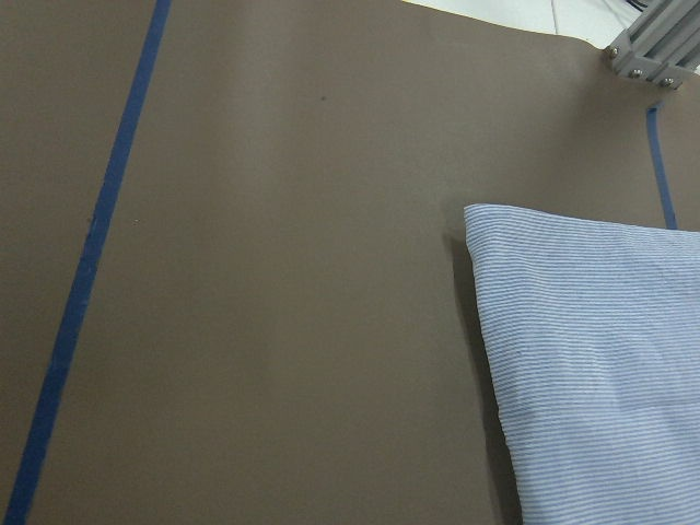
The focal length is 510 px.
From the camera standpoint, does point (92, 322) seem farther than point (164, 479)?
Yes

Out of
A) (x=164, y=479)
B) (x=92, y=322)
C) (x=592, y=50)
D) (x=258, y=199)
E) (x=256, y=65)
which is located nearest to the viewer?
(x=164, y=479)

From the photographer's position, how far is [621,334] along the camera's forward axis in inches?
13.34

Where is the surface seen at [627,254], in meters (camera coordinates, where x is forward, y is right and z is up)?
(0.366, 0.199, 0.008)

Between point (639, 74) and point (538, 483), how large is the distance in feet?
1.151

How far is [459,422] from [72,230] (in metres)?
0.243

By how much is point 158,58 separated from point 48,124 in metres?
0.083

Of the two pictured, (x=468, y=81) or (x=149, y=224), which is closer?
(x=149, y=224)

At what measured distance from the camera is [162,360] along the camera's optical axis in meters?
0.267

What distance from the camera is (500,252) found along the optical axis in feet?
1.109

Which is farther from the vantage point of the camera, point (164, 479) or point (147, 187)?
point (147, 187)

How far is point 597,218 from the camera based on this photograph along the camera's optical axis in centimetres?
37.5

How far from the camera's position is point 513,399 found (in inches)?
11.80

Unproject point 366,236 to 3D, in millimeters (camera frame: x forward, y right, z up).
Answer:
(324, 10, 18)

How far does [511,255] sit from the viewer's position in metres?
0.341

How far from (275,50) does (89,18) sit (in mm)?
124

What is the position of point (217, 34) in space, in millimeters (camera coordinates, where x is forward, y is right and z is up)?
(359, -94, 163)

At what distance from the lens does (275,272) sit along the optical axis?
0.300 m

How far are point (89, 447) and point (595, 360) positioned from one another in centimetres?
29.6

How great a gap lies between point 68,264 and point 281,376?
5.14 inches

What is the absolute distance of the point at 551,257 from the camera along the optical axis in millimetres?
350

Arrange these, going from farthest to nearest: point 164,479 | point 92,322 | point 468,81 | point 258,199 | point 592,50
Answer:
point 592,50 > point 468,81 > point 258,199 > point 92,322 > point 164,479

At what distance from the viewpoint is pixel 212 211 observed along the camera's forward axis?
30.6cm
